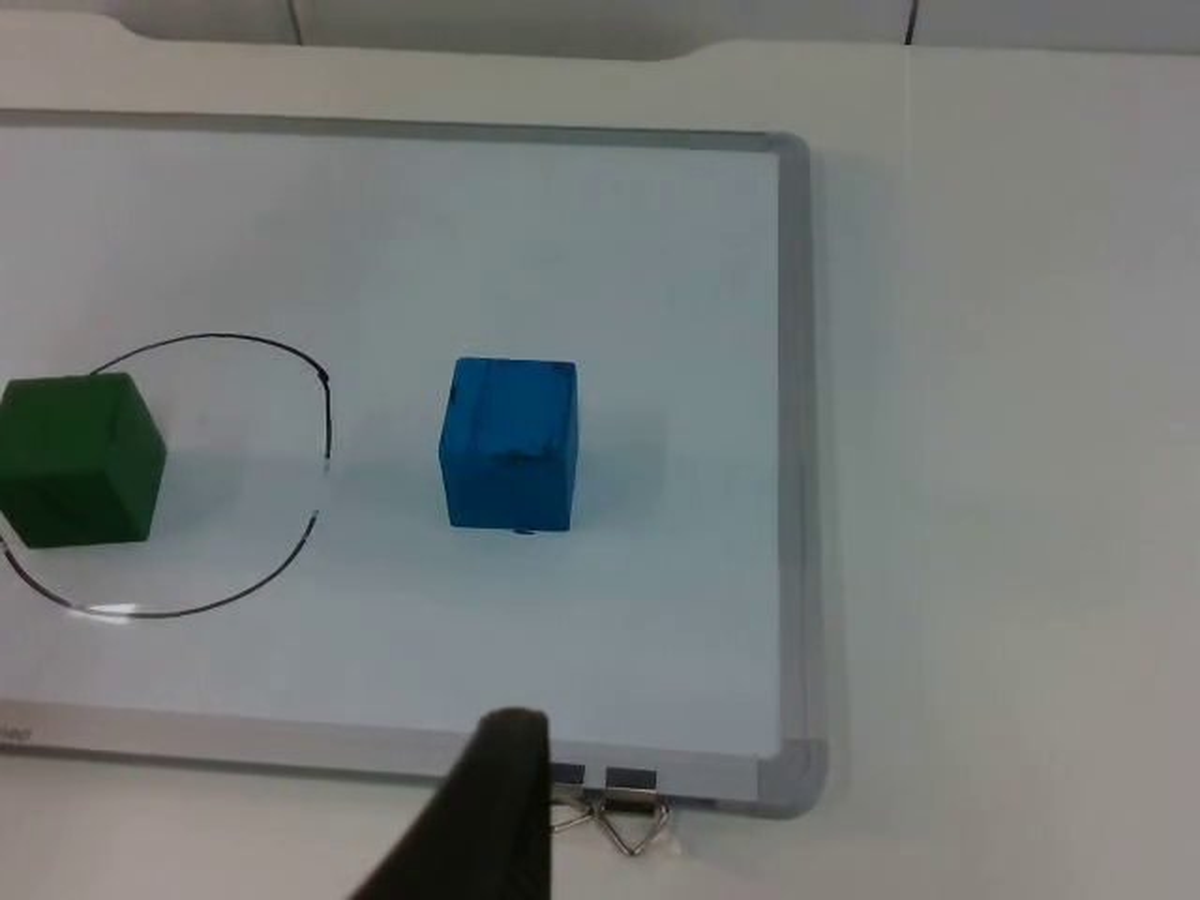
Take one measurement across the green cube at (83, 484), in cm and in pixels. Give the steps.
True size ≈ 6.6 cm
Edges: (75, 378), (88, 544)
Size in the image = √((88 − 75)² + (544 − 378)²) = 167 px
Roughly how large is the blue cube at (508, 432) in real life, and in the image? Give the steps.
True size ≈ 6.6 cm
Edges: (504, 527), (512, 360)
Size in the image = √((512 − 504)² + (527 − 360)²) = 167 px
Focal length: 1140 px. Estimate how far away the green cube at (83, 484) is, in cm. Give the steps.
Depth = focal length × true size ÷ size in the image = 1140 × 6.6 ÷ 167 = 45.1 cm
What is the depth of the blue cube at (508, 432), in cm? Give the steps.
Depth = focal length × true size ÷ size in the image = 1140 × 6.6 ÷ 167 = 45.1 cm
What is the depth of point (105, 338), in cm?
54.3
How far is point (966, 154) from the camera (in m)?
0.617
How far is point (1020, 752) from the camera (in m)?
0.399
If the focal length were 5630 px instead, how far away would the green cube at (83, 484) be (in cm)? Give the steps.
Depth = focal length × true size ÷ size in the image = 5630 × 6.6 ÷ 167 = 222.5 cm
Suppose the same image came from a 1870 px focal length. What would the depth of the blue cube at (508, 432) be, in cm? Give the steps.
Depth = focal length × true size ÷ size in the image = 1870 × 6.6 ÷ 167 = 73.9 cm
